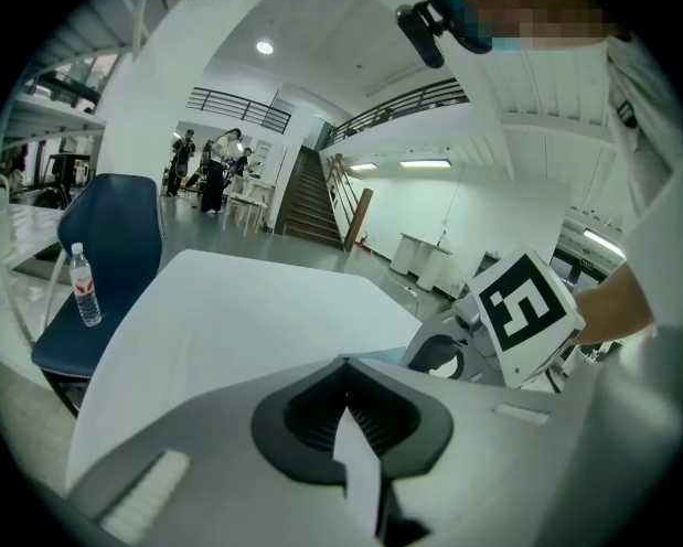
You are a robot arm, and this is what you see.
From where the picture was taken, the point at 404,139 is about 103.5 inches away.
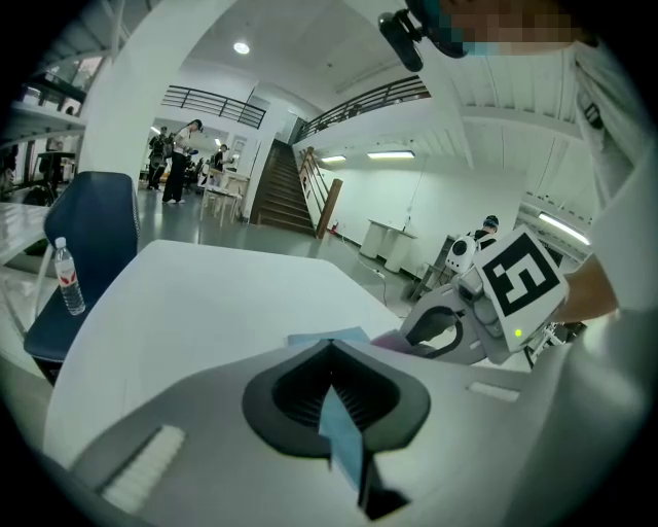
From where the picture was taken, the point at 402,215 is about 118.4 inches away.
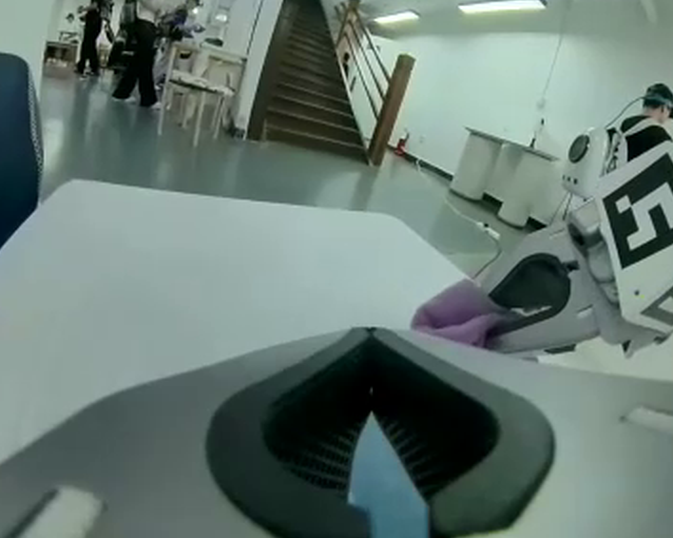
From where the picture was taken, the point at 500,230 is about 87.6 inches away.
